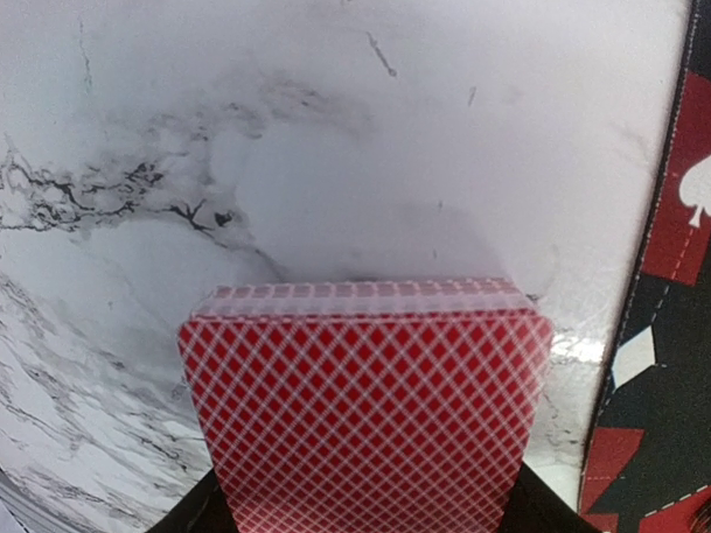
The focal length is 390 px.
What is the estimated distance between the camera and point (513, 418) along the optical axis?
0.211 feet

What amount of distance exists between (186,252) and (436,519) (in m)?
0.081

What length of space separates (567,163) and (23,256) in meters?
0.144

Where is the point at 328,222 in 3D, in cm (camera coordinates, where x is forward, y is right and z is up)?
(7.5, -0.5, 0.8)

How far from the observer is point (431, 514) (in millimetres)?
72

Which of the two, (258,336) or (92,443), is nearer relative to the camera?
(258,336)

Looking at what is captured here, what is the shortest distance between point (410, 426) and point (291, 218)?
0.146ft

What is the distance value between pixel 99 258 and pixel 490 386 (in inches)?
3.71

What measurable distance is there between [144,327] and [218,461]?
0.043 metres

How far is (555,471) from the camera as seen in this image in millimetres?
94

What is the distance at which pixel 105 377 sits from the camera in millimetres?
103

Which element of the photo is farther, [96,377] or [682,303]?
[96,377]

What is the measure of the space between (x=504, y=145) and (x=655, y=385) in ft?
0.239

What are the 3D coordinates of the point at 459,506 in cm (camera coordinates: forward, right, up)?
(7.1, 2.2, -5.1)

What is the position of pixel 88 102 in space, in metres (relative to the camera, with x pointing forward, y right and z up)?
(0.071, -0.061, 0.038)

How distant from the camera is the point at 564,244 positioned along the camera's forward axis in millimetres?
70

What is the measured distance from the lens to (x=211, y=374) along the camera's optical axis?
0.205 ft

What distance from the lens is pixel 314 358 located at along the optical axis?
61mm

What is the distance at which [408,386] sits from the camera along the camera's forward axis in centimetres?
6.2

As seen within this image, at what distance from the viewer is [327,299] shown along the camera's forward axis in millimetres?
67

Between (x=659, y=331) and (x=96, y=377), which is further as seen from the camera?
(x=96, y=377)
